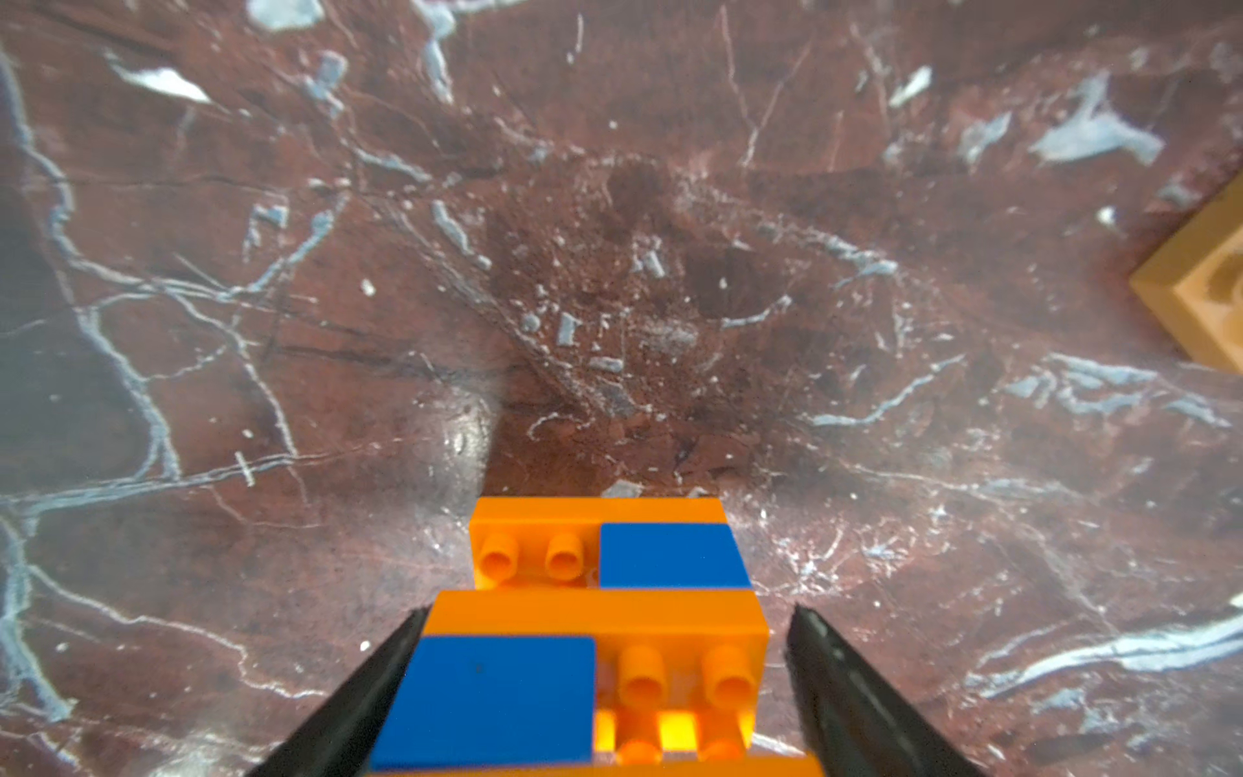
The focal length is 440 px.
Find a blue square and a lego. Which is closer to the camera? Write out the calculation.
Blue square: pixel (494, 702), depth: about 6.7 cm
Lego: pixel (649, 554), depth: about 9.3 cm
Depths: 6.7 < 9.3
Closer: blue square
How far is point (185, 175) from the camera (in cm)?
8.8
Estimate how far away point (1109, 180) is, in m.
0.090
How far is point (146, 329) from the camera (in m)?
0.099
